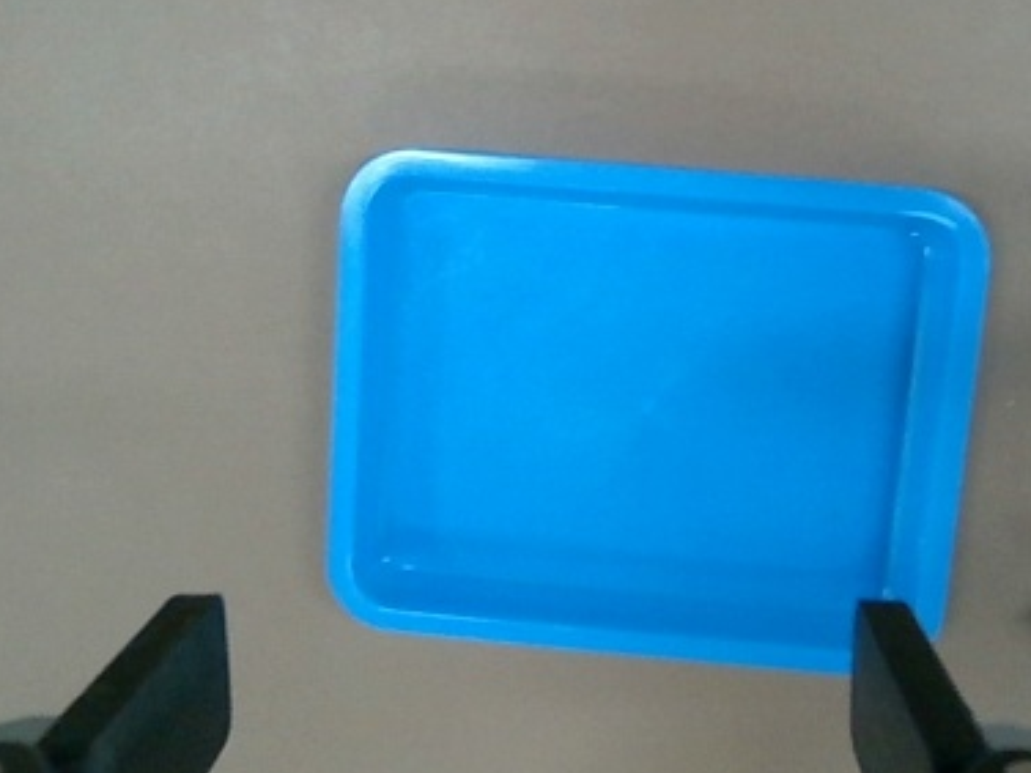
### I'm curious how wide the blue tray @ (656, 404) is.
approximately 33.2 centimetres

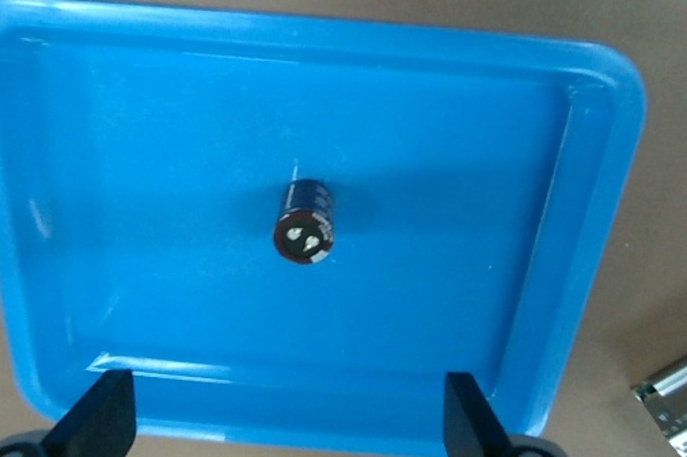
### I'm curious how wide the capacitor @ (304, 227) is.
approximately 2.6 centimetres

